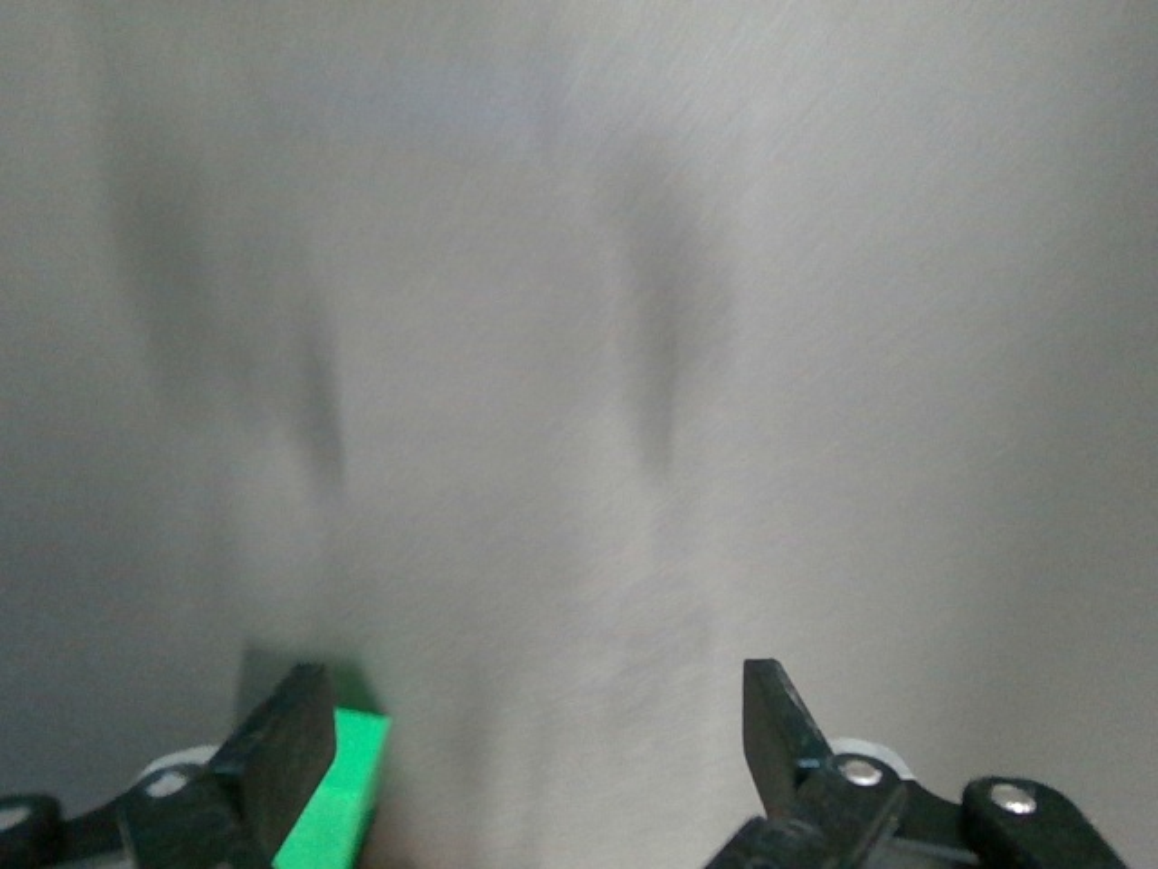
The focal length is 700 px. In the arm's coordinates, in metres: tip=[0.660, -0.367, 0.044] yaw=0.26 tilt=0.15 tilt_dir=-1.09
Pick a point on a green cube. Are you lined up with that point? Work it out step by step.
Green cube: at (346, 788)
Where the gripper would land: (544, 607)
Error right in the picture ≈ -0.054 m
Error up in the picture ≈ -0.034 m
Picture right, in the arm's axes = (cos(yaw), sin(yaw)) = (cos(0.26), sin(0.26)) = (0.966, 0.257)
Picture up, in the arm's axes = (-sin(yaw), cos(yaw)) = (-0.257, 0.966)
Move = error right * picture right + error up * picture up = -0.054 * (0.966, 0.257) + (-0.034) * (-0.257, 0.966) = (-0.043, -0.047) m
Target = tip + move = (0.660, -0.367) + (-0.043, -0.047) = (0.617, -0.414) m
Distance to move = sqrt((-0.043)^2 + (-0.047)^2) = 0.064 m
Lined up (within 0.02 m)? 0.064 >= 0.02, so no
